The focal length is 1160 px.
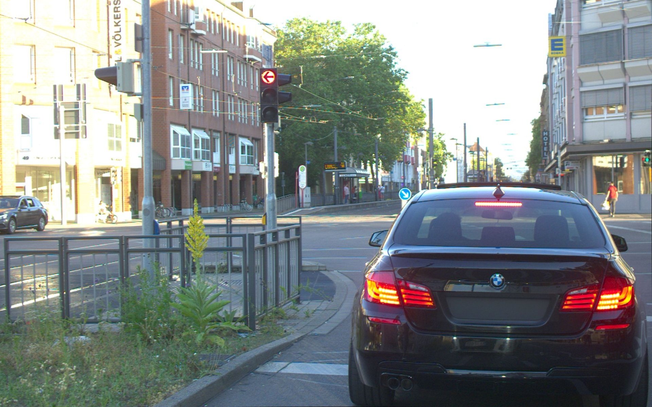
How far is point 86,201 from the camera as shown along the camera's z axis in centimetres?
7191

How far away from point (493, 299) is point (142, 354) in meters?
4.23

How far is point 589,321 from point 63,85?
60.5 metres

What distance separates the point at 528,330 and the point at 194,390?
2.68 metres

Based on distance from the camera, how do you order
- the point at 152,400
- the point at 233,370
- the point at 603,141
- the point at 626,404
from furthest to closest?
the point at 603,141 > the point at 233,370 > the point at 152,400 > the point at 626,404

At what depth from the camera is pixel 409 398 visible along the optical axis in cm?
667

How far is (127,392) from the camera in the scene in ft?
26.1

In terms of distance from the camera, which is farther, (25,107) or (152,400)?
(25,107)

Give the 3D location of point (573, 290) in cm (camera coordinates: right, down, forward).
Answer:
(139, 51, 649)

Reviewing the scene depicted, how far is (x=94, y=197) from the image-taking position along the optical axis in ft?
215

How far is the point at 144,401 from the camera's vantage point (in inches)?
301

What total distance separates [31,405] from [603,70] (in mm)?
57297

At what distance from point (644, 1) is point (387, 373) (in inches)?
2237

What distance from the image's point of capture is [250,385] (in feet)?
28.3

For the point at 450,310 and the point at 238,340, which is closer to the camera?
the point at 450,310

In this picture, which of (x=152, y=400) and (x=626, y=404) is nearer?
(x=626, y=404)

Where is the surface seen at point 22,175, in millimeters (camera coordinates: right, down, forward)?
(-16320, -1284, 63037)

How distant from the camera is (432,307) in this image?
6.71 metres

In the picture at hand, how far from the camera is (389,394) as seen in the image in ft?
22.1

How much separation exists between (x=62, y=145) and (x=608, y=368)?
2353 inches

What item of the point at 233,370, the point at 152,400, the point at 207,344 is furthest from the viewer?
the point at 207,344

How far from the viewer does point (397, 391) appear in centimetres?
673

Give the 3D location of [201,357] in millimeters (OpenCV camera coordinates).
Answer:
(-903, 1164, 8602)
